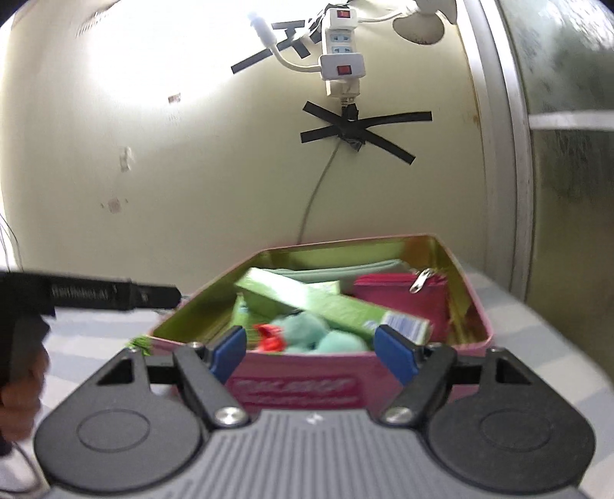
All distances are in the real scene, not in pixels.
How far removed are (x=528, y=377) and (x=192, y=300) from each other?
330 millimetres

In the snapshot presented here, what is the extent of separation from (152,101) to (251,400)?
1.762 feet

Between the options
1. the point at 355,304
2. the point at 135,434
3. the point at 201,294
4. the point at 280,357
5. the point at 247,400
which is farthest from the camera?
the point at 201,294

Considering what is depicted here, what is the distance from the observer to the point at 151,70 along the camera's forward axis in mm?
389

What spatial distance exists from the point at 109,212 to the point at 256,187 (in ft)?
1.12

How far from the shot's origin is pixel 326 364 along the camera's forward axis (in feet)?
0.60

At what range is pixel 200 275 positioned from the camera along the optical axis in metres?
0.53

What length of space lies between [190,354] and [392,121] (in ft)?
1.54

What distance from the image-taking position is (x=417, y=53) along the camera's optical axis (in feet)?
1.24

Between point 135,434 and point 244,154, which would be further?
point 244,154

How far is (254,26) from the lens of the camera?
318 mm

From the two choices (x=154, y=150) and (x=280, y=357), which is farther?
(x=154, y=150)

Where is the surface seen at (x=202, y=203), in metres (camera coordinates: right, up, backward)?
(-0.205, 0.114, -0.483)

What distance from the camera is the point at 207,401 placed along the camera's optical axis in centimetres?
6.1

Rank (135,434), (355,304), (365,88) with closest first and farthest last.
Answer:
(135,434)
(355,304)
(365,88)

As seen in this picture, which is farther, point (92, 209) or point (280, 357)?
point (92, 209)

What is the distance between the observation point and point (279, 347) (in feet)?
0.73

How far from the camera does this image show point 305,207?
1.583ft

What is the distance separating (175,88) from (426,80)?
454 mm

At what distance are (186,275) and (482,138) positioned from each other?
24.80 inches

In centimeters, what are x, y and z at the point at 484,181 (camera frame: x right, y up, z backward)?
(31.7, 15.9, -45.2)

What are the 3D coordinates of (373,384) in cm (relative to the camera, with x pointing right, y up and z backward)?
(3.9, -8.0, -17.8)

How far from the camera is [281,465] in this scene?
0.04 m
